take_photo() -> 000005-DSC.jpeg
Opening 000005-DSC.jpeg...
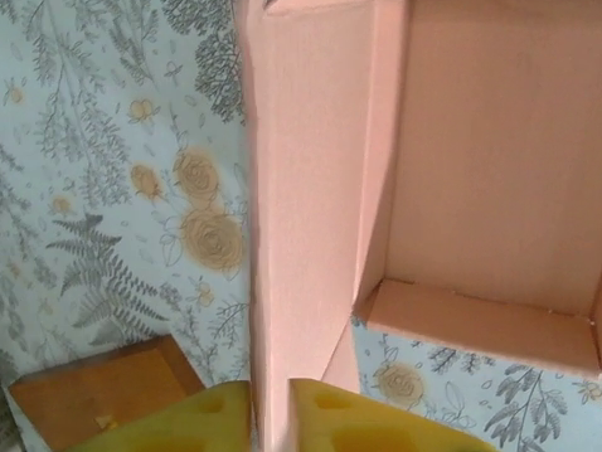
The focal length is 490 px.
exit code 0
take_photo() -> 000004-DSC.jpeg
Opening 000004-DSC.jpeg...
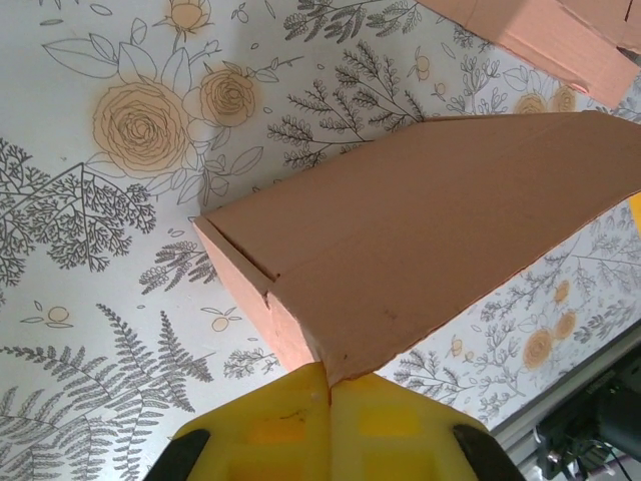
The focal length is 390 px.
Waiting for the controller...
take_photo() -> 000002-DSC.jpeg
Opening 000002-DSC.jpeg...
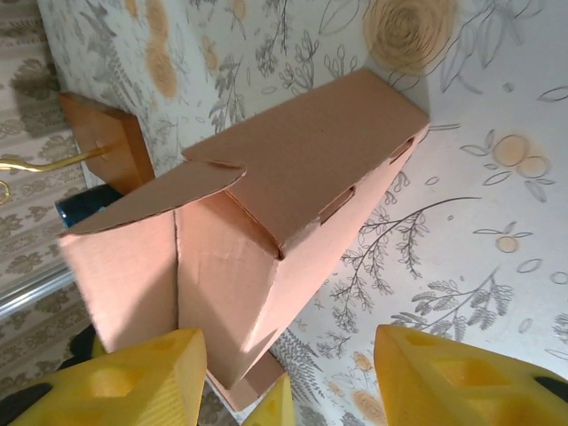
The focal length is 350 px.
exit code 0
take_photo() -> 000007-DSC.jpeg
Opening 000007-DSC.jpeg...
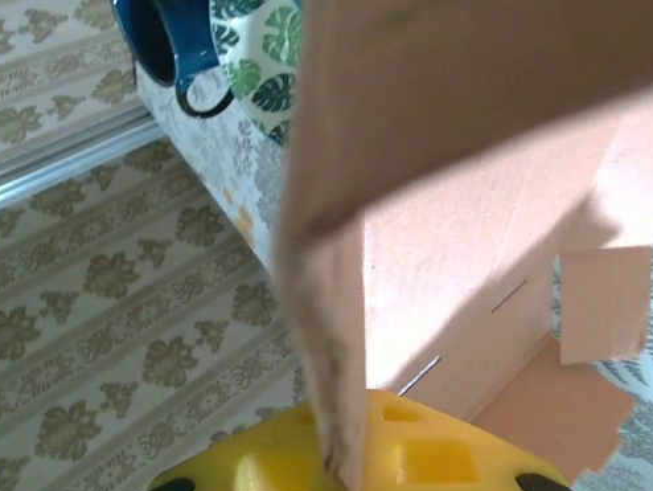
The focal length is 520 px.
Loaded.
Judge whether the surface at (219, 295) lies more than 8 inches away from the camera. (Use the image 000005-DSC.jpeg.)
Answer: Yes.
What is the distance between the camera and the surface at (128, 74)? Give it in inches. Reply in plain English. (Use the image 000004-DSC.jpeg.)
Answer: 6.5 inches or so.
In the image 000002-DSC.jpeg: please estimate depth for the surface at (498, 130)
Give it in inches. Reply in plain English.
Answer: Roughly 5.2 inches from the viewpoint.
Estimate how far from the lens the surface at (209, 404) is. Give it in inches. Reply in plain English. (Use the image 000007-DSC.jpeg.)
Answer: Depth: 26.6 inches.
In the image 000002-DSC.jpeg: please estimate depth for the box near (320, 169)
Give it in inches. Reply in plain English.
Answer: The camera is 4.4 inches from the box near (320, 169).
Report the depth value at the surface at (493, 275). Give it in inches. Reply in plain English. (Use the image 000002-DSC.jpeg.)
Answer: It's about 6.4 inches away.
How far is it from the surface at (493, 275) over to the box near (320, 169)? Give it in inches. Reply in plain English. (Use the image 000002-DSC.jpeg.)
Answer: The distance is about 4.3 inches.
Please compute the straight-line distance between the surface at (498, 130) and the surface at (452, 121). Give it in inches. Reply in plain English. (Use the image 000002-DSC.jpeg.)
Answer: Close to 0.7 inches.
